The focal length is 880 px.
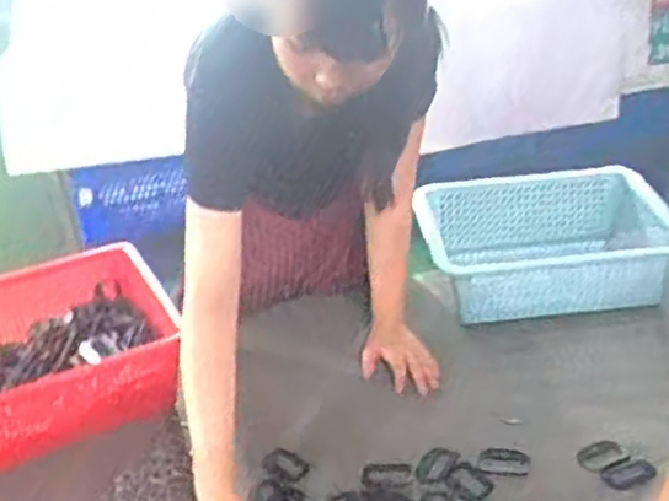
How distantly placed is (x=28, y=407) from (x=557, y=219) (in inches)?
34.66

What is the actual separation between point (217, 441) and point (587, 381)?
1.631 feet

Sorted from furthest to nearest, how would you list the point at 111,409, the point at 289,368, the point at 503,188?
the point at 503,188
the point at 289,368
the point at 111,409

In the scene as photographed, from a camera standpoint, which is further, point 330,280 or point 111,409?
point 330,280

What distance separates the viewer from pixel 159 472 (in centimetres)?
111.6

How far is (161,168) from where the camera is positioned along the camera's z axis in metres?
2.809

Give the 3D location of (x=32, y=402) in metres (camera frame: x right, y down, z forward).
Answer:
(-0.380, 0.192, 1.126)

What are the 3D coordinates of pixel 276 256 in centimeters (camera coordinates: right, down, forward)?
(-9.2, 0.9, 140.0)

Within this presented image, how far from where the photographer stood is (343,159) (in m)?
1.415

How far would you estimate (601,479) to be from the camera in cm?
103.5

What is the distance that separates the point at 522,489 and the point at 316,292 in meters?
0.514

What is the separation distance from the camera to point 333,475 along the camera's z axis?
3.560 ft

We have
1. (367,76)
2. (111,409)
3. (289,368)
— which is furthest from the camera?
(289,368)

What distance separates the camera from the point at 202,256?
1.039 m

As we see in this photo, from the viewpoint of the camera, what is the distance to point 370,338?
124.1cm

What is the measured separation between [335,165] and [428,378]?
1.362ft

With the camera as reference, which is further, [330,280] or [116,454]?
[330,280]

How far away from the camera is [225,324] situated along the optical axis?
106.3 centimetres

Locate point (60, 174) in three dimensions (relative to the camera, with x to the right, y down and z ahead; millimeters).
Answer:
(-858, -237, 2799)

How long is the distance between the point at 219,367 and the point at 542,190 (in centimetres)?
67.2

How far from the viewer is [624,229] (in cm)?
148.8

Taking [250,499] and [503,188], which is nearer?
[250,499]

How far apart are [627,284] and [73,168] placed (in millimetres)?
2048
